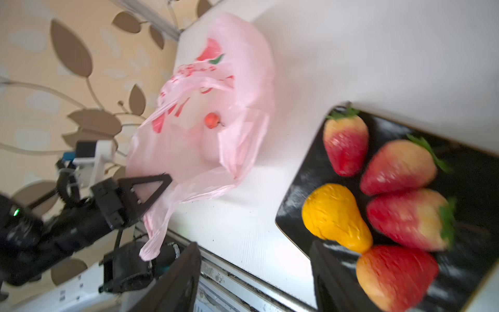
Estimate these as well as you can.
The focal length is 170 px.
Which way, left or right, should a helper shove the red fruit at (x=397, y=272), as seen by the camera, so the gap between it and the gripper grows? Right
Which side of the yellow fake fruit at (x=331, y=217) do I put my fingers on to slide it farther from the gripper, right or left, in the camera view? Left
Which way must the camera pan, right or left, for the red fruit at (x=397, y=272) to arrive at the middle of the frame? Right
